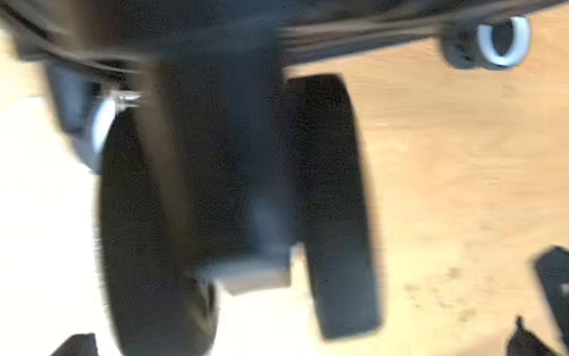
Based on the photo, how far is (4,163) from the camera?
24.8 centimetres

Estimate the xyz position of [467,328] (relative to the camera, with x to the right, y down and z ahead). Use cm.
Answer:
(17.9, 13.2, 50.9)

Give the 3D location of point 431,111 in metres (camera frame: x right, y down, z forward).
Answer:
(0.131, -0.058, 0.424)

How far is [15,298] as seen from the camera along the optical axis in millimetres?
266

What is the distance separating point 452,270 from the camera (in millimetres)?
480

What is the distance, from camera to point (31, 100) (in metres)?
0.25

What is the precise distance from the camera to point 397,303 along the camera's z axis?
44.1cm

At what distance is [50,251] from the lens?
0.888 ft

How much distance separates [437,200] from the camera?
0.45 metres

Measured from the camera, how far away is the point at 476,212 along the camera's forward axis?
0.49m

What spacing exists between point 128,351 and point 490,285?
493mm

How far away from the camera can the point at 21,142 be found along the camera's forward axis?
24.9cm

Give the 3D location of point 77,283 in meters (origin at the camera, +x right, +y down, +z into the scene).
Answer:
(-0.117, 0.053, 0.282)
